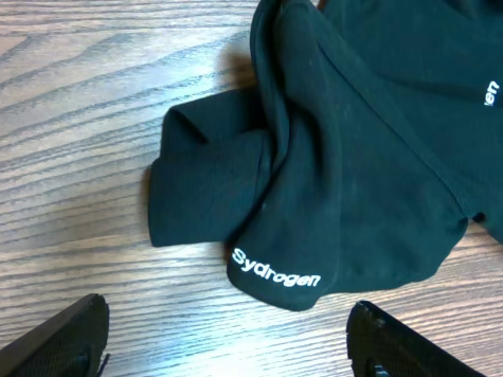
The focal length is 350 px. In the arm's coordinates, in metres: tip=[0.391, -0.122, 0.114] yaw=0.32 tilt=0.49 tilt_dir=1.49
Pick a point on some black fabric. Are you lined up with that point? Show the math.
Black fabric: pixel (331, 167)
Spot straight below the gripper: (189, 243)
Error right in the picture ~ 0.058 m
Error up in the picture ~ 0.045 m
Picture right, in the arm's axes = (cos(yaw), sin(yaw)) = (cos(0.32), sin(0.32)) = (0.949, 0.315)
Picture up, in the arm's axes = (-sin(yaw), cos(yaw)) = (-0.315, 0.949)
Move = error right * picture right + error up * picture up = 0.058 * (0.949, 0.315) + 0.045 * (-0.315, 0.949) = (0.041, 0.061) m
New position = tip + move = (0.391, -0.122) + (0.041, 0.061) = (0.432, -0.061) m
Distance to move = sqrt(0.041**2 + 0.061**2) = 0.073 m
Lined up (within 0.02 m)? 0.073 >= 0.02, so no
